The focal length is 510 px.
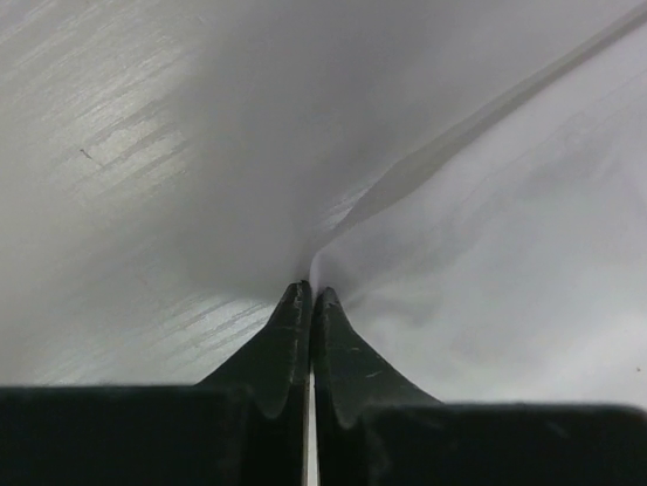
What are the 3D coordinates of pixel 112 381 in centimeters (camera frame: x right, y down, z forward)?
(-6.5, 4.2, 15.4)

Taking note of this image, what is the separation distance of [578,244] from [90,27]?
14.8 cm

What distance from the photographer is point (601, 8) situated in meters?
0.129

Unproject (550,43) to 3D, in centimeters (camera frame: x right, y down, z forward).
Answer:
(5.9, -5.1, 13.0)

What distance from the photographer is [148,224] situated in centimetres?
13.4

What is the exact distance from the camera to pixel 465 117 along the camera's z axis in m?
0.135

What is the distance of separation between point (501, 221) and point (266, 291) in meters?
0.072

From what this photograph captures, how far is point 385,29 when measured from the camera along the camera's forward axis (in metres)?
0.123

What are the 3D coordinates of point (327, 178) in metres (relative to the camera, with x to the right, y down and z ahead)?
(0.001, -0.017, 0.137)

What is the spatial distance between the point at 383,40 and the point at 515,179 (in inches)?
2.18

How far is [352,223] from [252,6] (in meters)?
0.062

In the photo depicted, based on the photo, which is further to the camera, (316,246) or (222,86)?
(316,246)

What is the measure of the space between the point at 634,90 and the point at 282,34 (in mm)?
98

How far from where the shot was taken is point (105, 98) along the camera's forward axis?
0.120 m

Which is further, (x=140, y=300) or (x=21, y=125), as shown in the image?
(x=140, y=300)

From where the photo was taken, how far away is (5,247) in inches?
5.16

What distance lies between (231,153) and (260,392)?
7.2cm

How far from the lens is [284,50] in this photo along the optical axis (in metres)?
0.121

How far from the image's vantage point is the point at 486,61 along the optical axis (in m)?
0.130

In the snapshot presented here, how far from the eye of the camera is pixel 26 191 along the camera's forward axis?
126 mm
